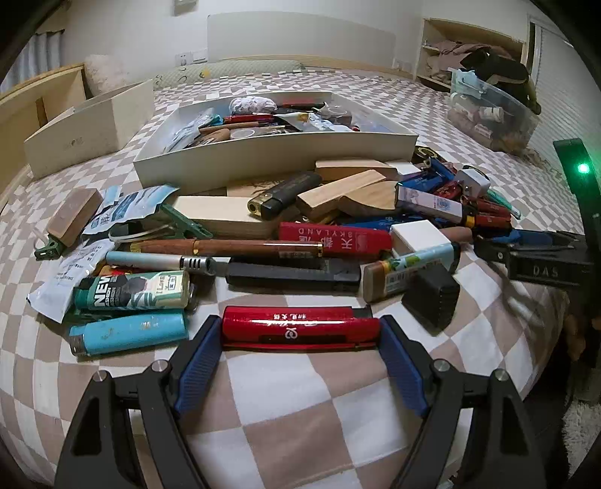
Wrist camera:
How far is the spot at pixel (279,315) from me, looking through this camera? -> 11.2 cm
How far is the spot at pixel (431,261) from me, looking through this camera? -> 12.9 cm
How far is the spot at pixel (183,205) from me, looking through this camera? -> 17.0 cm
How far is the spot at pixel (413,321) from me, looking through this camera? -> 11.9 cm
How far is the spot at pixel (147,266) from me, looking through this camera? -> 12.0 cm
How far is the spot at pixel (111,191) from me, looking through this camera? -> 17.9 cm
